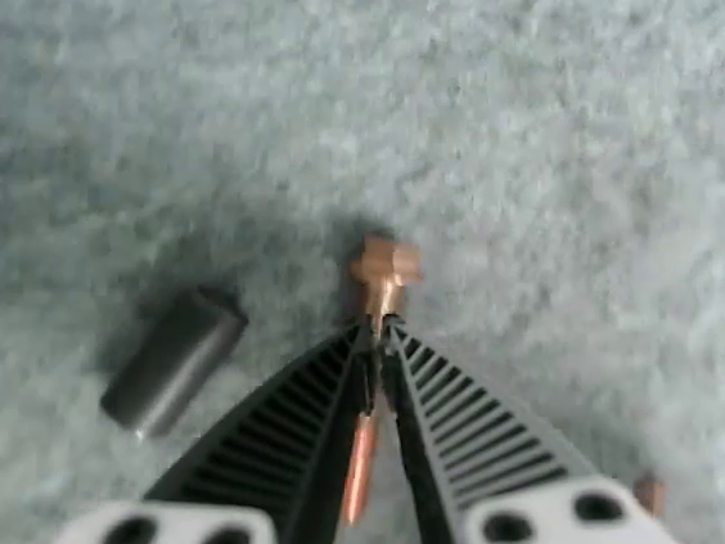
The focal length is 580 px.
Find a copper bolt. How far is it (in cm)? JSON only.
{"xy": [387, 265], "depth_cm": 13.7}
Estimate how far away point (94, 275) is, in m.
0.135
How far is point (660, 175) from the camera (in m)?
0.157
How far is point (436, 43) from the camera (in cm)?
14.5
